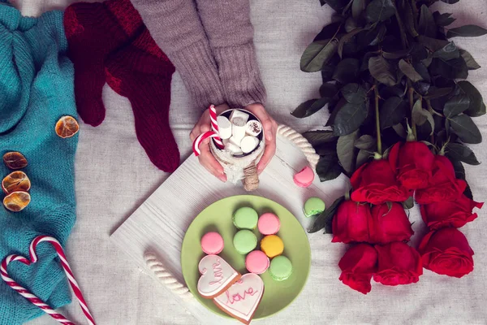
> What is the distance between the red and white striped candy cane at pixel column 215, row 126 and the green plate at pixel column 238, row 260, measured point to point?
Approximately 268 millimetres
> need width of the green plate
Approximately 238 millimetres
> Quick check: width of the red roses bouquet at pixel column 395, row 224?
Approximately 277 millimetres
